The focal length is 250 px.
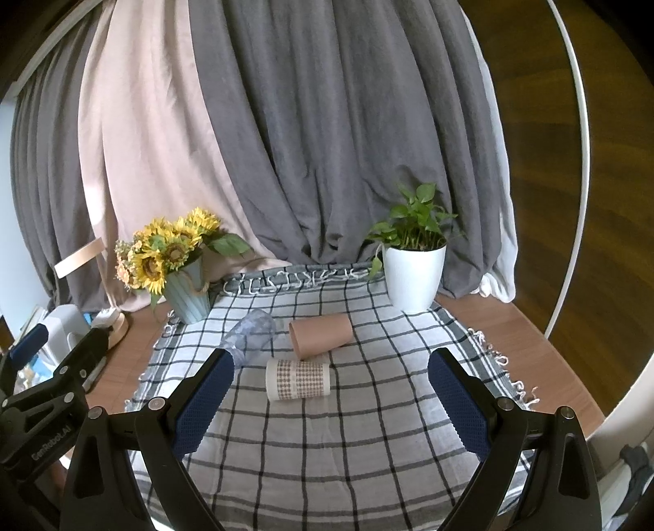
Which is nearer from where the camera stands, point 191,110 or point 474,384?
point 474,384

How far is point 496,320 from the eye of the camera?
48.9cm

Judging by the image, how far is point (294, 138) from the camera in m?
0.517

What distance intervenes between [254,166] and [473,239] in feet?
1.744

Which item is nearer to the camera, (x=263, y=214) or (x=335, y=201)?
(x=335, y=201)

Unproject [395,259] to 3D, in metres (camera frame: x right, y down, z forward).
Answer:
(0.131, -0.043, 0.498)

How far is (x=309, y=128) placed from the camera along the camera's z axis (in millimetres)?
527

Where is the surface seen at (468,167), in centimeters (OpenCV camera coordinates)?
(28.7, -23.5, 43.0)

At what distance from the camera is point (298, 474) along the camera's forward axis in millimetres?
260

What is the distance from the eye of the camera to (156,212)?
0.557 metres

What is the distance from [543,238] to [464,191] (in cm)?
21.1

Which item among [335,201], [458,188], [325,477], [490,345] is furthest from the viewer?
[335,201]

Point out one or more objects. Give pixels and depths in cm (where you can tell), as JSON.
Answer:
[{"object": "sunflower vase", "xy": [186, 294], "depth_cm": 54.5}, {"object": "plain brown paper cup", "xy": [321, 336], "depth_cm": 44.2}, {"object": "checked cloth", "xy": [368, 441], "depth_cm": 29.8}, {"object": "white potted plant", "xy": [415, 274], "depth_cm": 49.5}, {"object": "clear plastic cup", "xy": [249, 333]}]

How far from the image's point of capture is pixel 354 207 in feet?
1.919

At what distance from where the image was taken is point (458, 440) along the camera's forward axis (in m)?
0.270

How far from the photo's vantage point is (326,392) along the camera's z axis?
1.180ft

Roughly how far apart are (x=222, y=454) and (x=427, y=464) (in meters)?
0.291

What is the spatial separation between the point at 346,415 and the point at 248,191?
1.817 ft
